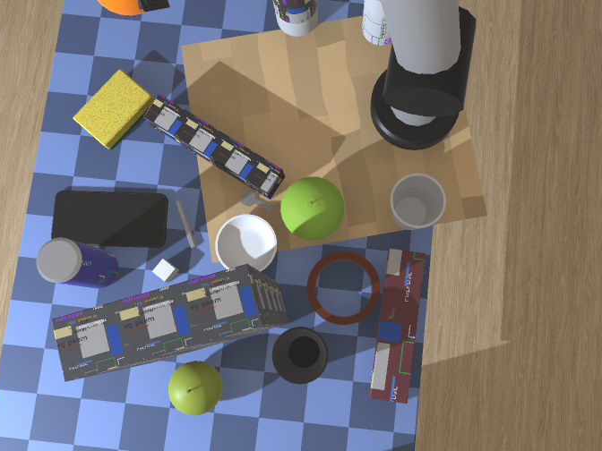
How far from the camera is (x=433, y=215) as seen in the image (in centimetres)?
81.9

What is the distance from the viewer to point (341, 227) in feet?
2.868

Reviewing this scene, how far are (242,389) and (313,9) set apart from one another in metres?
0.522

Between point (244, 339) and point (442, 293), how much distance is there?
1027 mm

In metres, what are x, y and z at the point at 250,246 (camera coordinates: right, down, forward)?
(-0.069, 0.029, 0.874)

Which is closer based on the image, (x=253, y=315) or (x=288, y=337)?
(x=253, y=315)

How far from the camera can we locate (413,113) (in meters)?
0.762

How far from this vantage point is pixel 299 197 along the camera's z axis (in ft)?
2.649

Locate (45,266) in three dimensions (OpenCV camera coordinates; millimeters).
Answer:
(-294, 47, 754)

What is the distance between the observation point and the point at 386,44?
90.3 cm

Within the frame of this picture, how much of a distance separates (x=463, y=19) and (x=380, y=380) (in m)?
0.446

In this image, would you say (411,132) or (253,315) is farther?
(411,132)

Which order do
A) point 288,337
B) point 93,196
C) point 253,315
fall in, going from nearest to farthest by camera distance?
point 253,315 → point 288,337 → point 93,196

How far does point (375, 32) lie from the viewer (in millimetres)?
869

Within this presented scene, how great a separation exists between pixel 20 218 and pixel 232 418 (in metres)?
1.282

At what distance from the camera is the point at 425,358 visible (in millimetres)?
1747

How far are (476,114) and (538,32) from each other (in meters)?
0.319

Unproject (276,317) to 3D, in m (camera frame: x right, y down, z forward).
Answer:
(-0.027, 0.102, 0.711)

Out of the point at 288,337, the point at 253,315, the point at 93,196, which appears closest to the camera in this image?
the point at 253,315

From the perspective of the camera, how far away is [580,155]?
1.805 meters

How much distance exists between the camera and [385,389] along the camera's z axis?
0.804 m

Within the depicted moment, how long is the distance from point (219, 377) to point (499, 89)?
1.370 m
